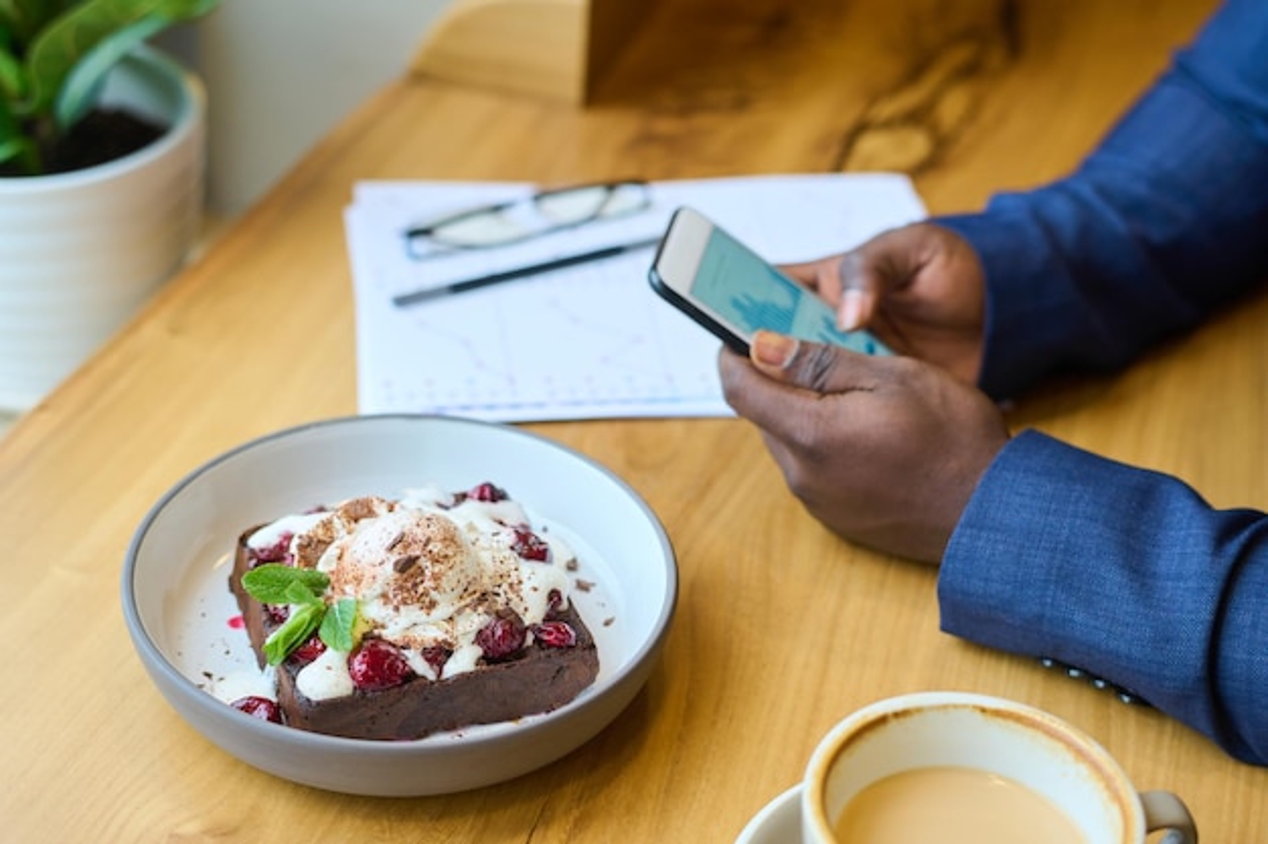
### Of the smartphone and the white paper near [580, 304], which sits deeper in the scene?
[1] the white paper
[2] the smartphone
[1] the white paper

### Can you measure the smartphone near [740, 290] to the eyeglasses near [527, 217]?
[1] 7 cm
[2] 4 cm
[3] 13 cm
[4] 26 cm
[4] 26 cm

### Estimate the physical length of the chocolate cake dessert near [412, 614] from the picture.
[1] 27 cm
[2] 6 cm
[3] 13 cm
[3] 13 cm

